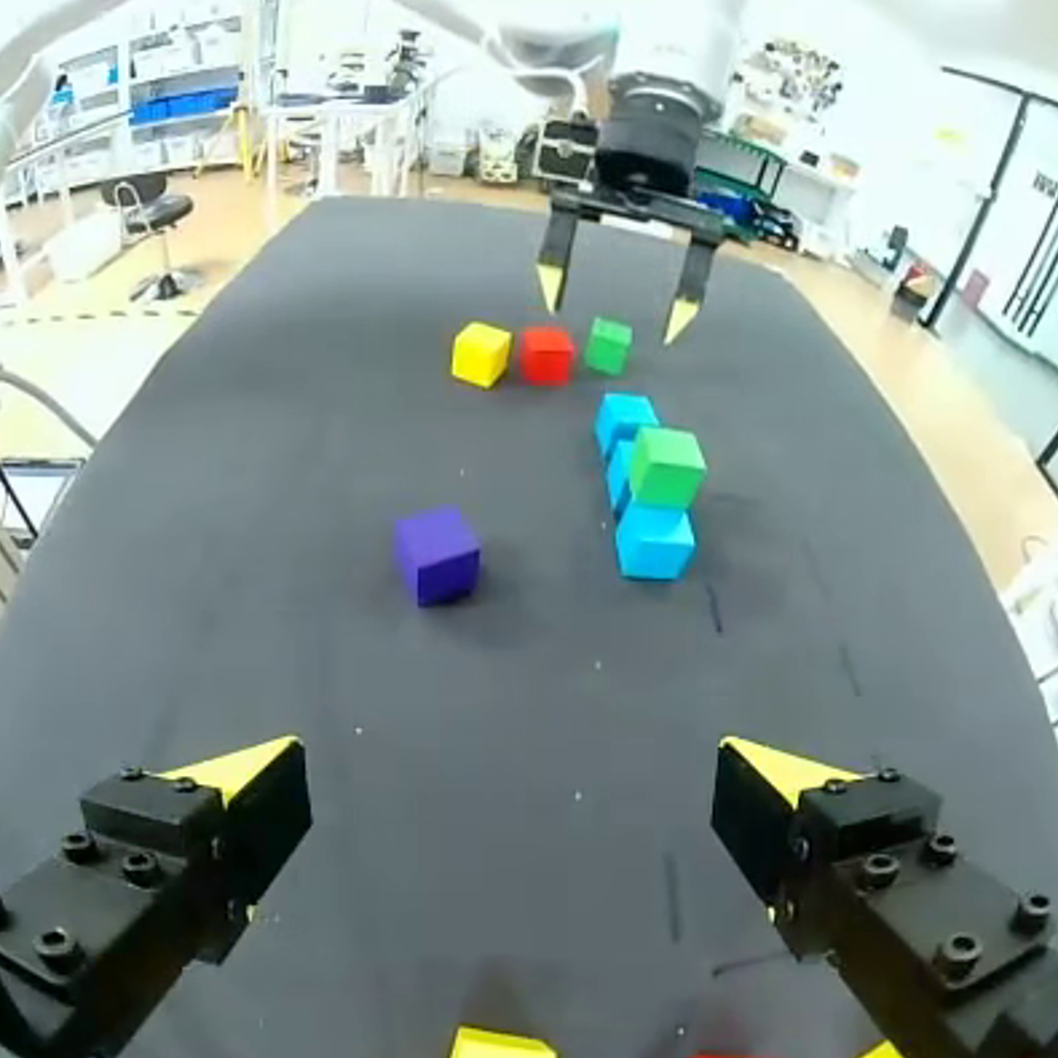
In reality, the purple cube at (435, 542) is 1.5 in wide.
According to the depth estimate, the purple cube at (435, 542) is 9.7 in from the camera.
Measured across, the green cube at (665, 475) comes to 1.4 in.
